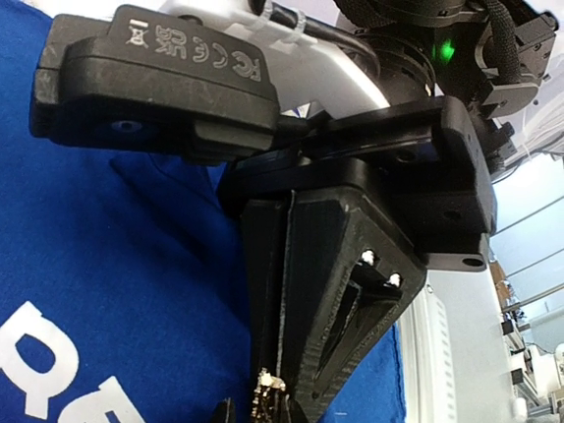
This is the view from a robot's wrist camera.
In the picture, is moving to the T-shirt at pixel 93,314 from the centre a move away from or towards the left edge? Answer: towards
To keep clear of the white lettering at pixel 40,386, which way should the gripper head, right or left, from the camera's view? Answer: right
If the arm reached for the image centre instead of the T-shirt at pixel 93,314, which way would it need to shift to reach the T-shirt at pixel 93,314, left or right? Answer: left
